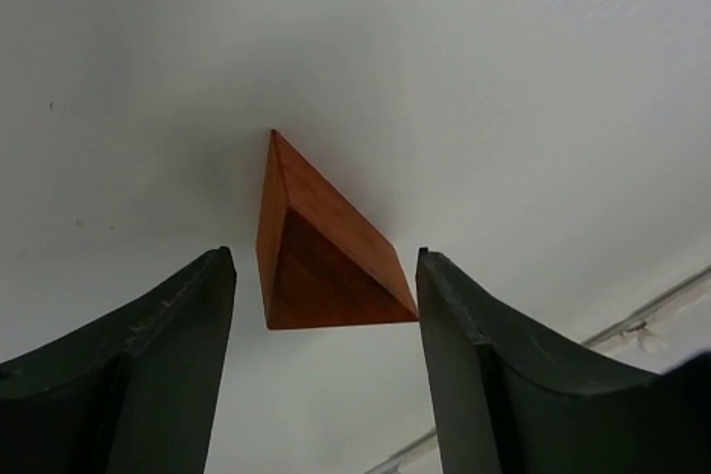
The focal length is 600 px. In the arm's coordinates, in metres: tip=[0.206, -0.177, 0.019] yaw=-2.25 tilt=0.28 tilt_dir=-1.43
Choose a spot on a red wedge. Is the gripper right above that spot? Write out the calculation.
Red wedge: pixel (321, 266)
Going straight down, the gripper lands at: (322, 264)
Offset right in the image ≈ -0.001 m
Offset up in the image ≈ 0.008 m
Image right, in the arm's axes = (cos(yaw), sin(yaw)) = (cos(-2.25), sin(-2.25)) = (-0.628, -0.778)
Image up, in the arm's axes = (-sin(yaw), cos(yaw)) = (0.778, -0.628)
Move = offset right × image right + offset up × image up = -0.001 × (-0.628, -0.778) + 0.008 × (0.778, -0.628) = (0.007, -0.004) m
New position = tip + move = (0.206, -0.177) + (0.007, -0.004) = (0.213, -0.181) m
Length of the move = √(0.007² + (-0.004)²) = 0.008 m
Lined up (within 0.02 m)? 0.008 < 0.02, so yes
